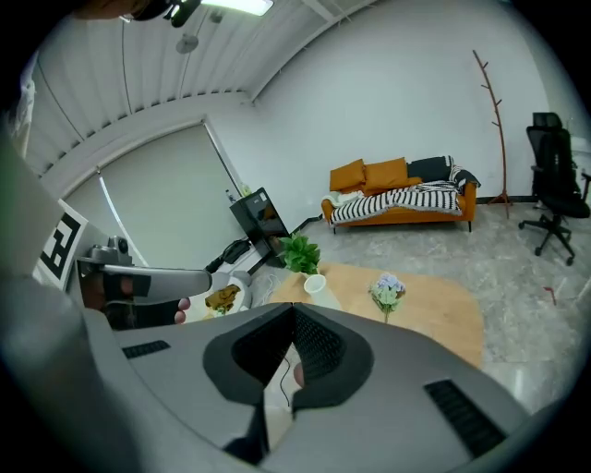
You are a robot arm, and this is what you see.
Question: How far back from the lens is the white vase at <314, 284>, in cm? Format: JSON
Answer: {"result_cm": 48}

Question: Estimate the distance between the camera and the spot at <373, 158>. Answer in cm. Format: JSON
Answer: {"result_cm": 161}

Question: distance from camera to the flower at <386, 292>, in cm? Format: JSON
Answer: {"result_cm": 45}

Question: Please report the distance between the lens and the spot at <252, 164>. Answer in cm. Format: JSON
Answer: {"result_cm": 213}

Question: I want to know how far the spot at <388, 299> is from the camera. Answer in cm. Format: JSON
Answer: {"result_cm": 44}

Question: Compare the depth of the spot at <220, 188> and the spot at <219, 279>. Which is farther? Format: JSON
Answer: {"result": "spot at <220, 188>"}

